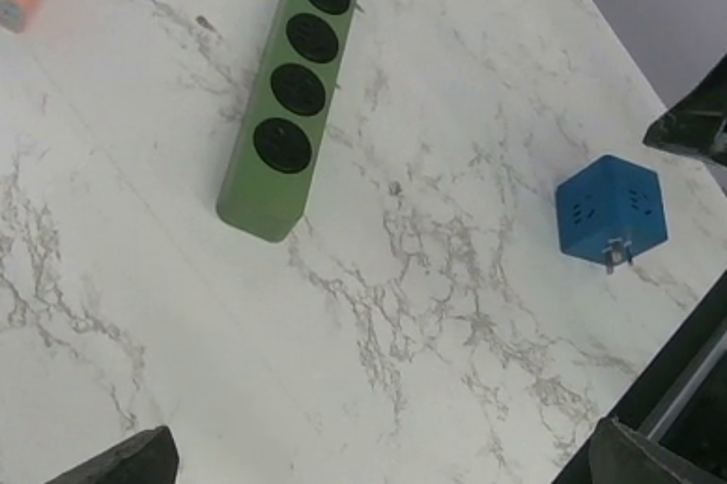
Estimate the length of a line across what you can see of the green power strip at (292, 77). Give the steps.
Actual span ≈ 4.8 cm
Endpoints: (261, 68), (334, 91)
Span in the image = sqrt((334 - 261)^2 + (91 - 68)^2) = 77 px
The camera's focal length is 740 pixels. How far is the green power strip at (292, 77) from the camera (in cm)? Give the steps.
Depth = focal length * actual span / span in the image = 740 * 4.8 / 77 = 46.1 cm
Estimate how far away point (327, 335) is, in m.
0.451
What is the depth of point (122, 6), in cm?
44.5
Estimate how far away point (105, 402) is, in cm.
37.3
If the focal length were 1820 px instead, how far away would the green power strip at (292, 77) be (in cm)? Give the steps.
Depth = focal length * actual span / span in the image = 1820 * 4.8 / 77 = 113.5 cm
